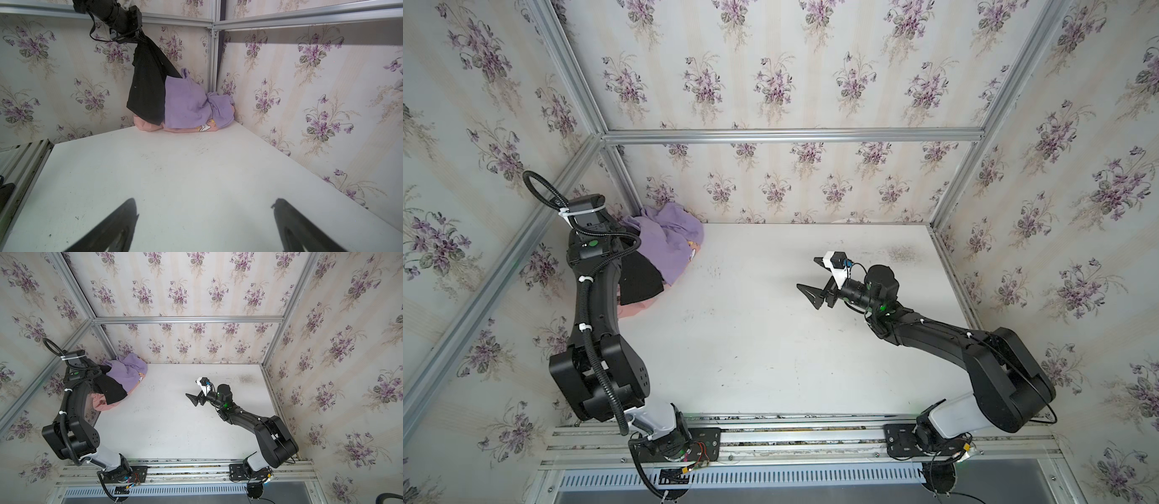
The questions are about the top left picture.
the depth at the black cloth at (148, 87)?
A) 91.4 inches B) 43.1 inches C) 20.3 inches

C) 20.3 inches

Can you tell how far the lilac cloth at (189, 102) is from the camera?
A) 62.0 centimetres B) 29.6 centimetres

A) 62.0 centimetres

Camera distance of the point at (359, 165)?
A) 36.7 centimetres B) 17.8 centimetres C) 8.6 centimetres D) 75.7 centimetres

A) 36.7 centimetres

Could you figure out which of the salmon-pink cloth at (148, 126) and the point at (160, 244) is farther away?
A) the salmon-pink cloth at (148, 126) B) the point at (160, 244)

A) the salmon-pink cloth at (148, 126)

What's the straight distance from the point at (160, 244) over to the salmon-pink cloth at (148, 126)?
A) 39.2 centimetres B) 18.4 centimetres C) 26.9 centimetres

A) 39.2 centimetres

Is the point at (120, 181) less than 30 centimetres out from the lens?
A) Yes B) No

B) No

